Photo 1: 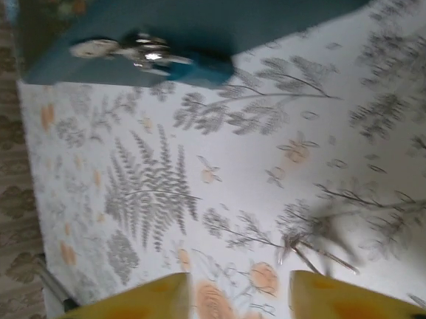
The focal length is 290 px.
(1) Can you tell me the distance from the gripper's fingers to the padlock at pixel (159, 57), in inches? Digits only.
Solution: 3.7
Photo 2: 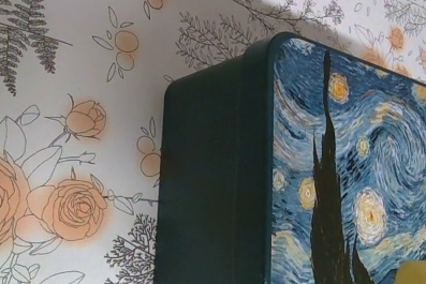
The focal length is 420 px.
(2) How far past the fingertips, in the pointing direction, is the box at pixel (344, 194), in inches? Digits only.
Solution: 2.7
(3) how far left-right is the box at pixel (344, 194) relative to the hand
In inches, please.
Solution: right: 2.5
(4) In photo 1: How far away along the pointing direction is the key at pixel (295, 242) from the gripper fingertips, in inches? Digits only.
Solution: 1.5
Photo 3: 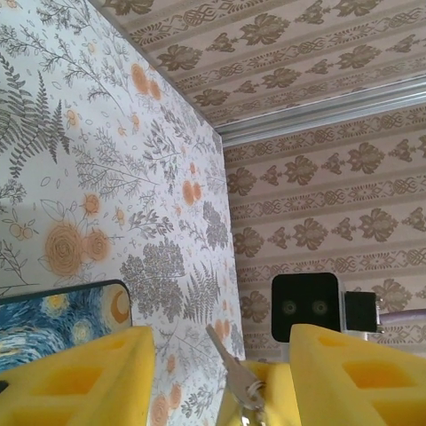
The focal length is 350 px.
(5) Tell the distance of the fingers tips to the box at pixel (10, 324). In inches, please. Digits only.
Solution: 4.2
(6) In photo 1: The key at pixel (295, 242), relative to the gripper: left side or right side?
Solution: right
